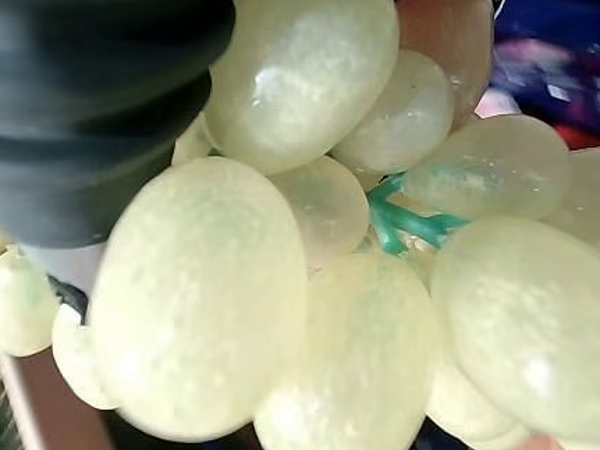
Judging from the image, how far is the spot at <290, 350> from the spot at <191, 415>, in cm? 1.5 centimeters
What's the as-the-crow-flies distance from the spot at <550, 138> to the spot at <298, 71>, in cm? 5.8 centimeters
Can you measure the spot at <558, 243> to the spot at <192, 68>, in cm? 5.4 centimeters
